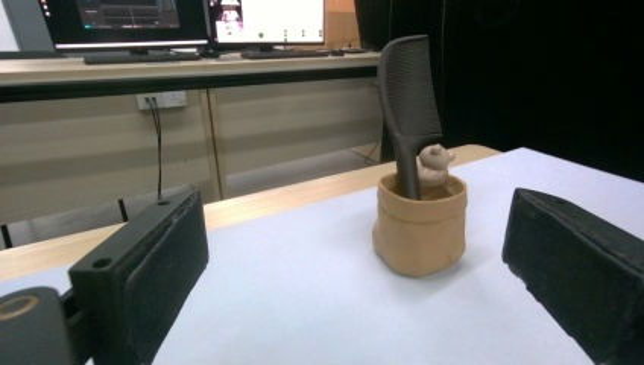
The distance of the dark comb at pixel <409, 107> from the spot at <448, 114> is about 129.4 cm.
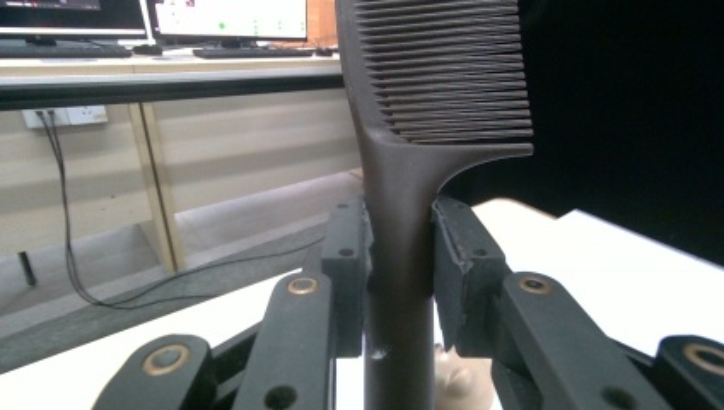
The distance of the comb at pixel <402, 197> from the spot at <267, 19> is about 161.6 cm.
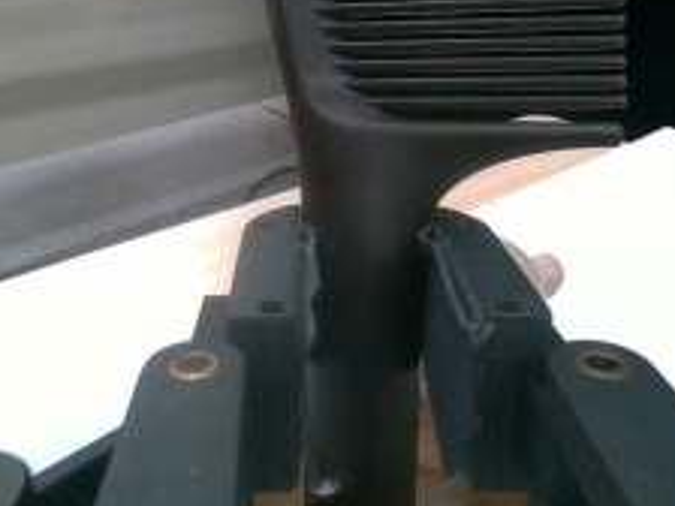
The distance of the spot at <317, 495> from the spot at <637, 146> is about 41.6 cm.
